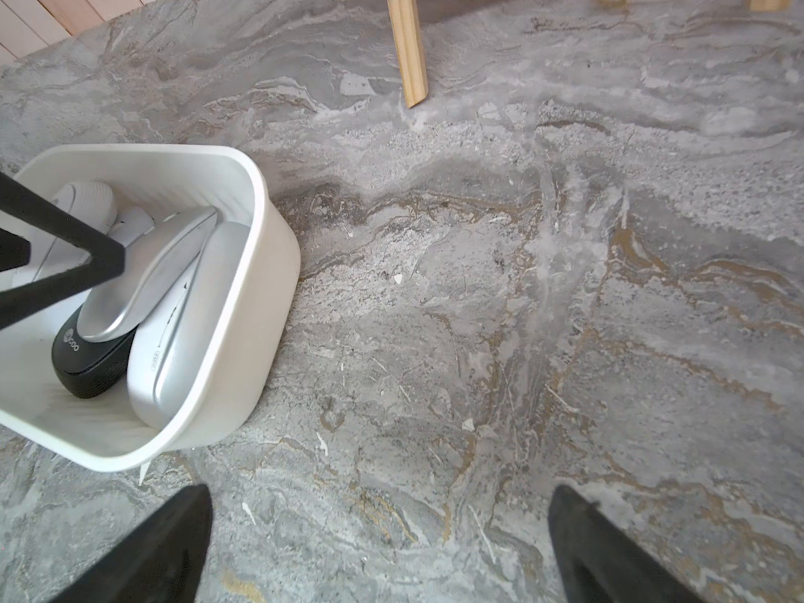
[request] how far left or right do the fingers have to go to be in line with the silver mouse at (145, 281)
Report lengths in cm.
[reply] 14 cm to the left.
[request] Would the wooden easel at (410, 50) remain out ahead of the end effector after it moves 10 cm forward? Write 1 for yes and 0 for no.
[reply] 1
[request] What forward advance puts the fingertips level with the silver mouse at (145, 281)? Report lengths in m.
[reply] 0.13 m.
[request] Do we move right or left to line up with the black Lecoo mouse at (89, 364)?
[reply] Left.
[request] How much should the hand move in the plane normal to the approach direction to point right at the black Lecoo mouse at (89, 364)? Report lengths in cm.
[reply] 19 cm to the left, 5 cm down.
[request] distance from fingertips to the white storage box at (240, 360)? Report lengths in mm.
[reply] 121 mm.
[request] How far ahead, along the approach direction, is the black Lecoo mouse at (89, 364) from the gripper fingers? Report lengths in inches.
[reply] 5 in.
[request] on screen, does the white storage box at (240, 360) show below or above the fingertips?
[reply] Above.
